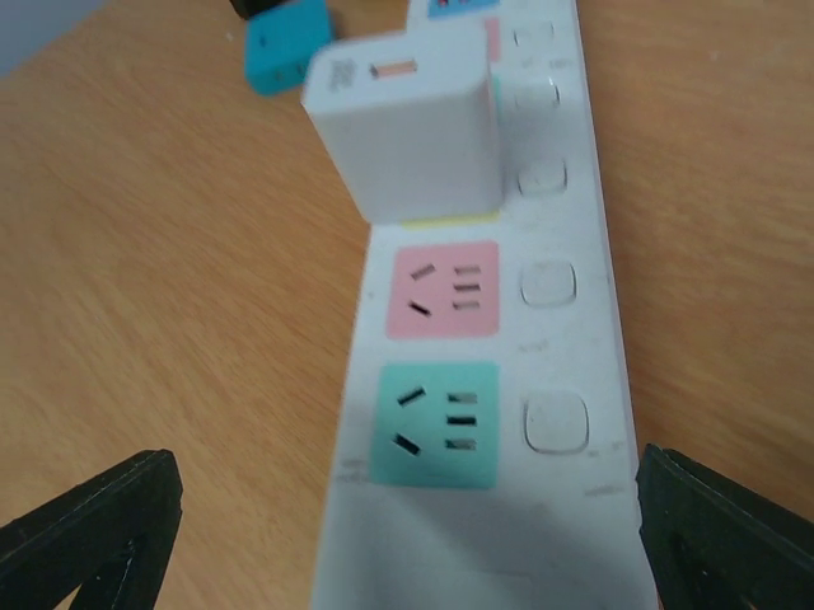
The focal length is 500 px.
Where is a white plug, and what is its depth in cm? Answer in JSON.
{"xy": [400, 104], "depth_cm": 12.8}
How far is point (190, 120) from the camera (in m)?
0.304
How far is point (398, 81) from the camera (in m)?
0.130
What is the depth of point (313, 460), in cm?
17.0
